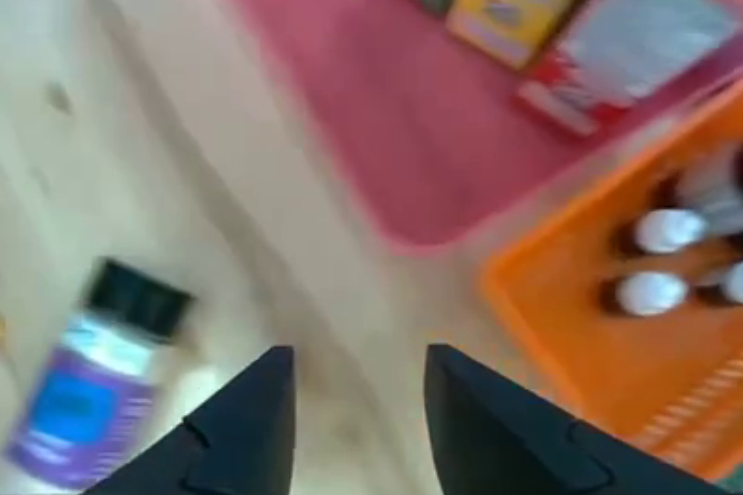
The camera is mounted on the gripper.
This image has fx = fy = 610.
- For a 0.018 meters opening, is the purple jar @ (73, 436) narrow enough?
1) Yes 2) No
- 2
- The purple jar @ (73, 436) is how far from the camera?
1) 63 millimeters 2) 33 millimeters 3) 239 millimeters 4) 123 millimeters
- 3
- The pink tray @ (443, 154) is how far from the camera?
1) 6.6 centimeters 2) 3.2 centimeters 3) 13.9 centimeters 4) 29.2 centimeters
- 4
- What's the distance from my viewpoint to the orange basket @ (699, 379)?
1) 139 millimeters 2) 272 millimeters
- 2
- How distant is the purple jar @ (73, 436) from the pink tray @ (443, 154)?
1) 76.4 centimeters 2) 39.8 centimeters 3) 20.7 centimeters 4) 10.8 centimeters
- 3
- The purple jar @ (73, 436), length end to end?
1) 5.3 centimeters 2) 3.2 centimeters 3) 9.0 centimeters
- 3
